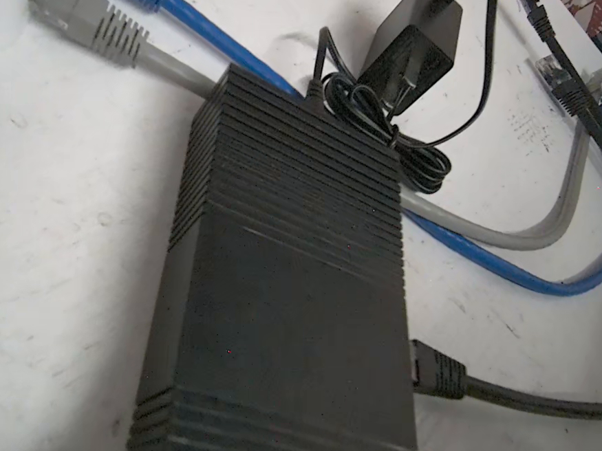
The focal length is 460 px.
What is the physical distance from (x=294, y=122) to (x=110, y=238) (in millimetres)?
61

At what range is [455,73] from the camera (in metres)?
0.283

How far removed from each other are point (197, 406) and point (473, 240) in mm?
163

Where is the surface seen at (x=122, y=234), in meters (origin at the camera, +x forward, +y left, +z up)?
(0.117, 0.048, -0.002)

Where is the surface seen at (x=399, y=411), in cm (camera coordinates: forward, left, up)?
(11.5, -2.3, -4.2)

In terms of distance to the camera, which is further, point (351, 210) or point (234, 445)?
point (351, 210)

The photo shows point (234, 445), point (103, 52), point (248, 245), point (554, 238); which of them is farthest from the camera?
point (554, 238)

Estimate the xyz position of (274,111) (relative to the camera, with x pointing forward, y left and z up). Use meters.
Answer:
(0.136, 0.009, 0.031)

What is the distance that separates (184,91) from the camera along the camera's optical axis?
0.152 m

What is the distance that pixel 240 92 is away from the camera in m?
0.132

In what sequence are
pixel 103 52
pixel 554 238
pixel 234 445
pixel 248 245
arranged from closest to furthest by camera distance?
pixel 234 445 → pixel 248 245 → pixel 103 52 → pixel 554 238

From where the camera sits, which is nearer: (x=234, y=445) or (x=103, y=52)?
(x=234, y=445)

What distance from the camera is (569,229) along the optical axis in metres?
0.278

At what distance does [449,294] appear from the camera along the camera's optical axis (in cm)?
19.1

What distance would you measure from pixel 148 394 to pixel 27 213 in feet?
0.167

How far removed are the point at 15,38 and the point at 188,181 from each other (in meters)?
0.061

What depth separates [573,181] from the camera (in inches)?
12.03

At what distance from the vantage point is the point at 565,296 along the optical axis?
243mm

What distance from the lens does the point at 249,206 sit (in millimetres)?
115

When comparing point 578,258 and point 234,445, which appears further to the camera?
point 578,258

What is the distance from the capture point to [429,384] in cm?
14.1

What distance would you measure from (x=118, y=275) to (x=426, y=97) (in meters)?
0.190

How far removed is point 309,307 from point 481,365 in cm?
10.1
